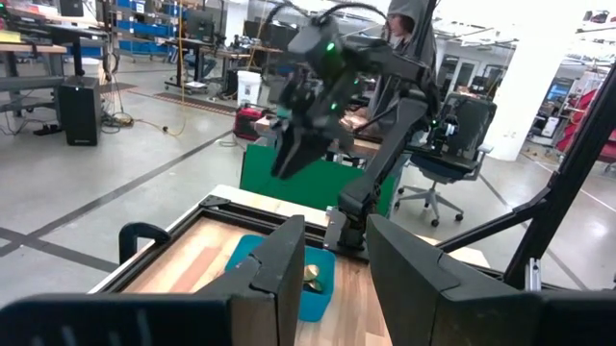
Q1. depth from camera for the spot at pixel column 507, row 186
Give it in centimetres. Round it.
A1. 407 cm

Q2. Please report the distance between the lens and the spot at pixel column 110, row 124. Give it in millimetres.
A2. 3786 mm

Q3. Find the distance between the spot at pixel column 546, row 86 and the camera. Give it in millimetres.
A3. 4441 mm

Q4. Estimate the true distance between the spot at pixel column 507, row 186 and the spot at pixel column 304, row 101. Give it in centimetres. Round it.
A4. 447 cm

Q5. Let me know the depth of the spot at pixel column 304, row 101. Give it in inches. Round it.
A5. 18 in

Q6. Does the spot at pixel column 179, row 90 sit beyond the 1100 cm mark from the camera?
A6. no

